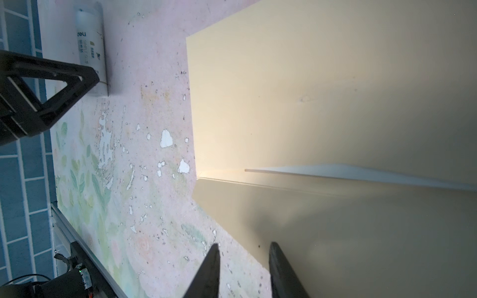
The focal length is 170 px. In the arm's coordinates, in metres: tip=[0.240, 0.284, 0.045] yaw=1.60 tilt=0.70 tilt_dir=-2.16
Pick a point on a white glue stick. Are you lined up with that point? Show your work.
White glue stick: pixel (90, 46)
Where the gripper would land if it went straight down: (264, 228)
Offset right in the picture ≈ -0.225 m
Offset up in the picture ≈ 0.167 m
Picture right, in the arm's axes = (cos(yaw), sin(yaw)) = (cos(1.60), sin(1.60)) = (-0.029, 1.000)
Picture up, in the arm's axes = (-sin(yaw), cos(yaw)) = (-1.000, -0.029)
Move = offset right * picture right + offset up * picture up = -0.225 * (-0.029, 1.000) + 0.167 * (-1.000, -0.029) = (-0.160, -0.230) m
New position = tip + move = (0.240, 0.284) + (-0.160, -0.230) = (0.080, 0.054) m
Length of the move = sqrt((-0.160)^2 + (-0.230)^2) = 0.280 m
Lined up (within 0.02 m)? 0.280 >= 0.02, so no
